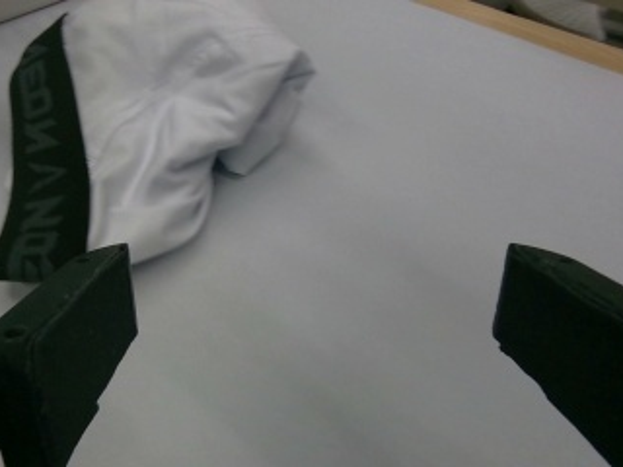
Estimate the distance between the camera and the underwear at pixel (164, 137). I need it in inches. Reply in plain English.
From where the picture was taken, the underwear at pixel (164, 137) is about 7.4 inches away.
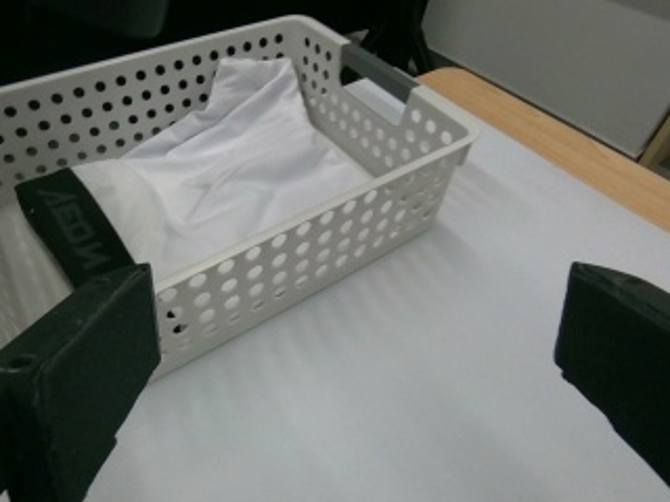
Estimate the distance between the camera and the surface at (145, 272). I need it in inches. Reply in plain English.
From where the picture was taken, the surface at (145, 272) is about 3.4 inches away.
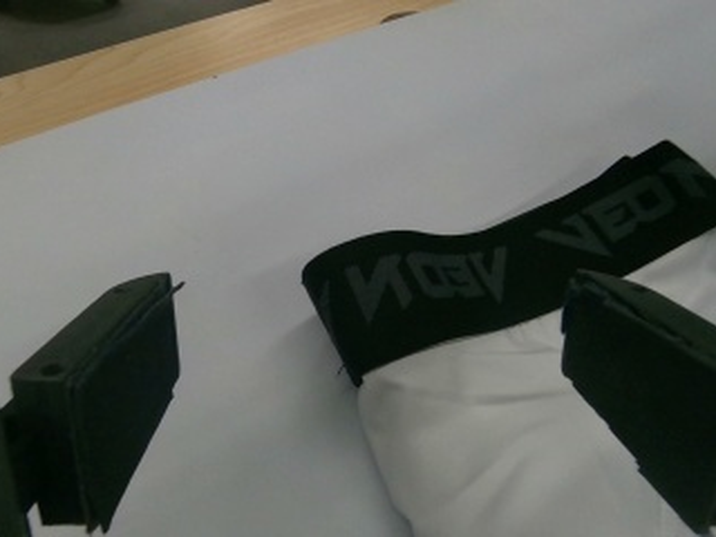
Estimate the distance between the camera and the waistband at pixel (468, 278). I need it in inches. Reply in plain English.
From where the picture was taken, the waistband at pixel (468, 278) is about 6.2 inches away.
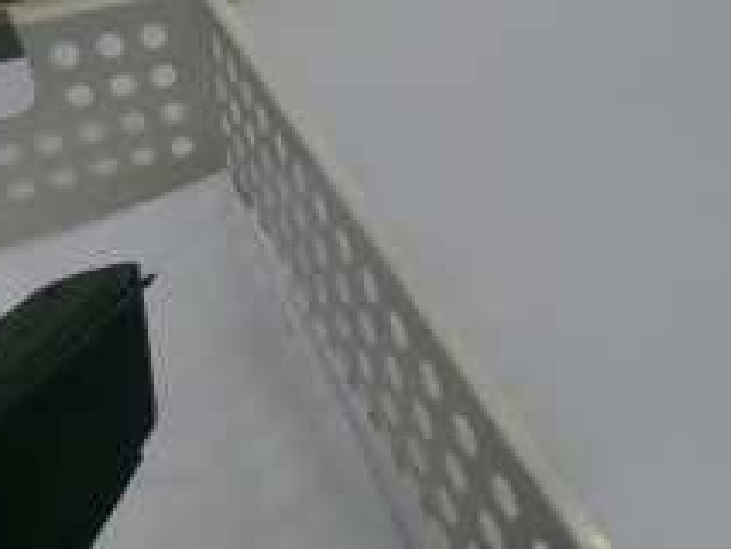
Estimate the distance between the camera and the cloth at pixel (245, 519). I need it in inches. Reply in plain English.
From where the picture was taken, the cloth at pixel (245, 519) is about 8.3 inches away.
